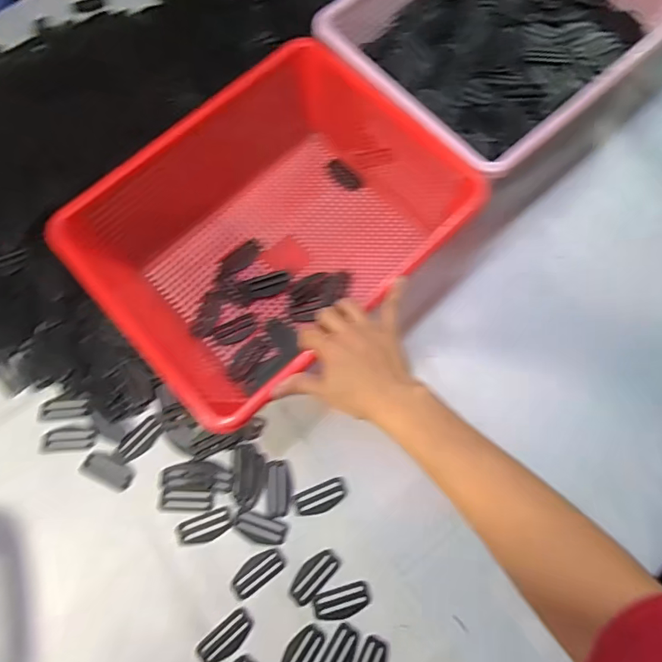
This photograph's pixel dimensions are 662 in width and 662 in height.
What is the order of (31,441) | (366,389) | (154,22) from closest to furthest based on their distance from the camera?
(366,389)
(31,441)
(154,22)

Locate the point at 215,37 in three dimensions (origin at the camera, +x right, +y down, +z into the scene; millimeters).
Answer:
(-188, -478, 733)

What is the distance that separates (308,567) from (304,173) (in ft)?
1.64

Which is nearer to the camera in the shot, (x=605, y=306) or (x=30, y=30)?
(x=605, y=306)

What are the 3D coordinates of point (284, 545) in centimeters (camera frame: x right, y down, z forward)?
(-5.1, 23.3, 50.0)

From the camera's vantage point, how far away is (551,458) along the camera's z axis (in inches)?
20.91

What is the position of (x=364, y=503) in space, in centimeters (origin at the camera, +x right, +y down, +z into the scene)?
(3.8, 19.2, 50.6)

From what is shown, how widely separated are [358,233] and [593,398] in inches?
14.29

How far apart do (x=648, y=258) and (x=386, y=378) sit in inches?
16.94

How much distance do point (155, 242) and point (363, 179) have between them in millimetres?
289

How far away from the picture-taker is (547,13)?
594 mm

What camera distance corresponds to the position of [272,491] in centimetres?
51.7

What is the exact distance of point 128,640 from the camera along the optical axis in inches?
18.98

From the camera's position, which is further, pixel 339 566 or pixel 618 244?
pixel 618 244

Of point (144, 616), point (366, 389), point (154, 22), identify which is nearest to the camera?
point (366, 389)

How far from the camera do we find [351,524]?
1.647ft

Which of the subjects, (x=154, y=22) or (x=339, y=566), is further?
(x=154, y=22)

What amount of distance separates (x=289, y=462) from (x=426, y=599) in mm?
203

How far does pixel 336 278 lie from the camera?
58.8 cm

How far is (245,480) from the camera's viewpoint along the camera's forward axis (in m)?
0.52

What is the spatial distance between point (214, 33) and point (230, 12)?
4.7 cm

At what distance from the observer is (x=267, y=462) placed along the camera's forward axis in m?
0.53

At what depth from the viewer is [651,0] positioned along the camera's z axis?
1.843 feet
